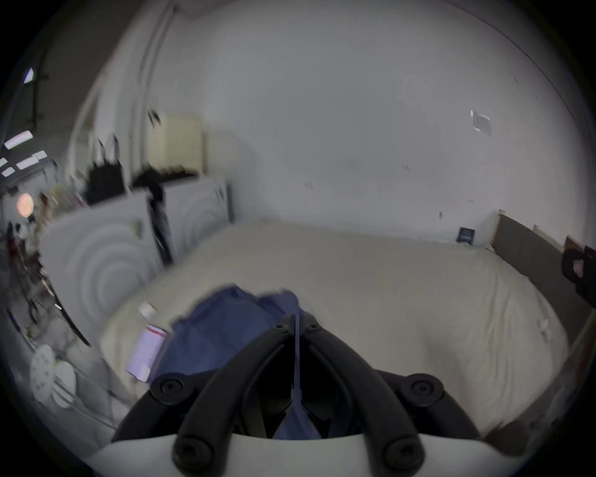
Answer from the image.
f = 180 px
[request] Tell me how far into the scene pixel x=239, y=119 sits, measured from the camera.
[reply] 112.4 cm.
[request] Tell which is farther away: pixel x=402, y=143 or pixel x=266, y=124.
[reply] Pixel x=266, y=124.
[request] Given pixel x=342, y=288 and pixel x=229, y=116, return the one closer to the camera.
[reply] Pixel x=342, y=288.
[request] camera-to-pixel x=310, y=200 minus camera-to-pixel x=382, y=328?
[reply] 81.4 cm.
